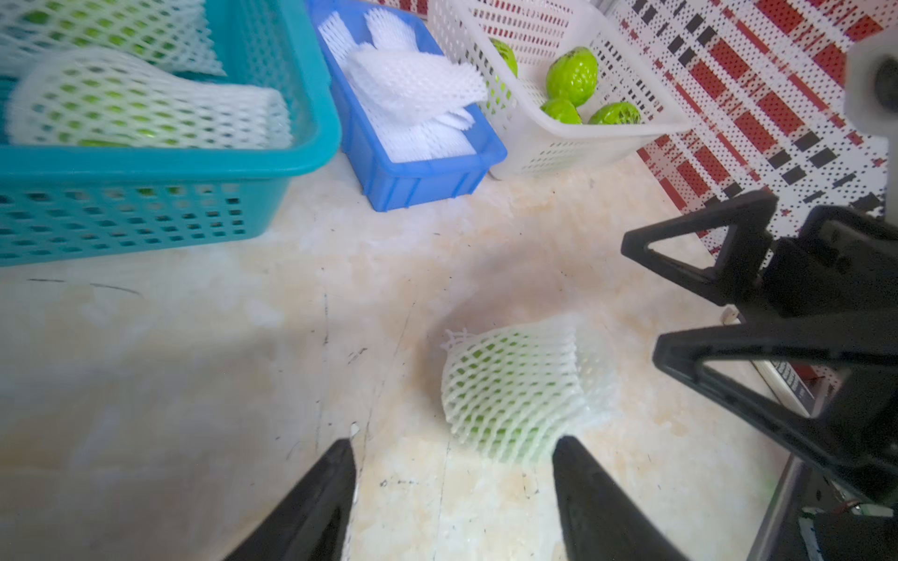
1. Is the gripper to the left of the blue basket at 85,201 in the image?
No.
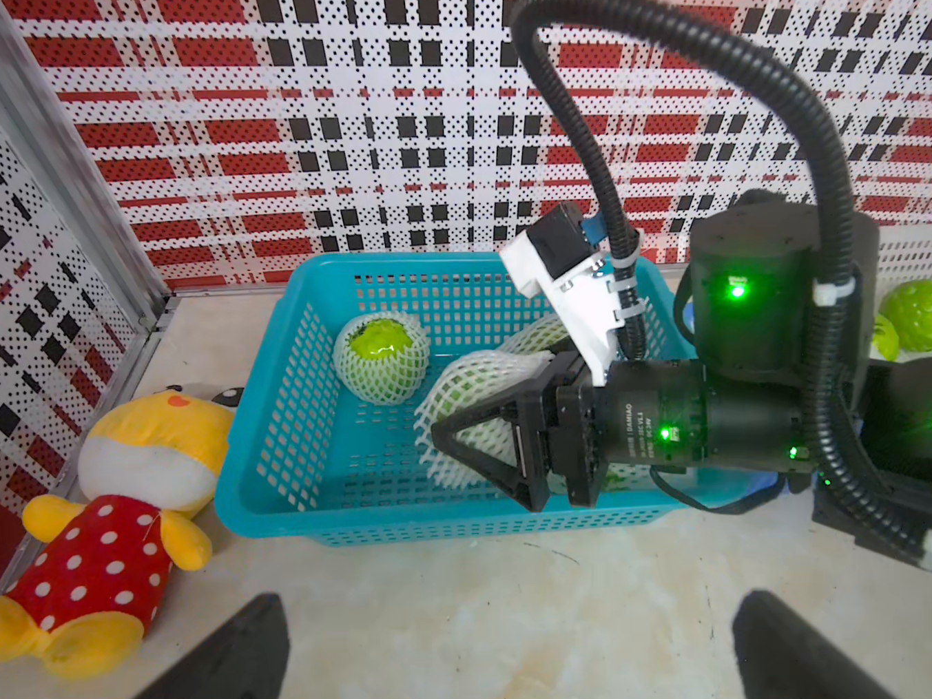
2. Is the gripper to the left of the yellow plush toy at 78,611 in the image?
No.
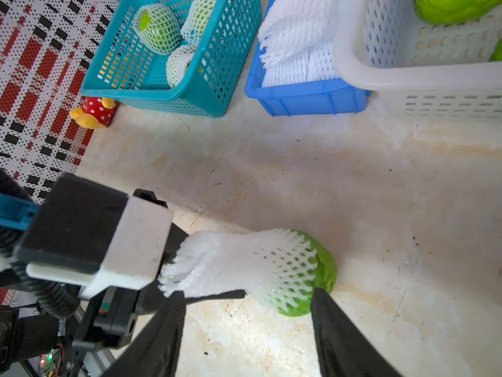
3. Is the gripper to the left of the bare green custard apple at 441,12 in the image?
Yes.
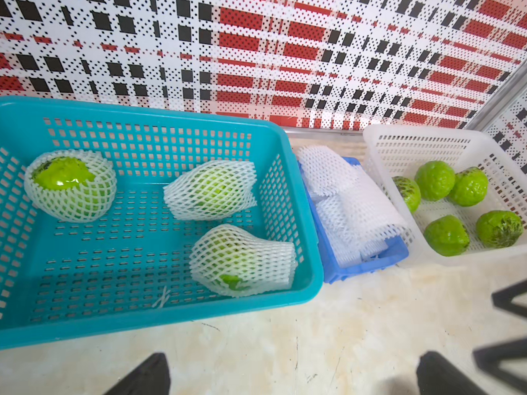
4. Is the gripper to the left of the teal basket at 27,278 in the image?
No.
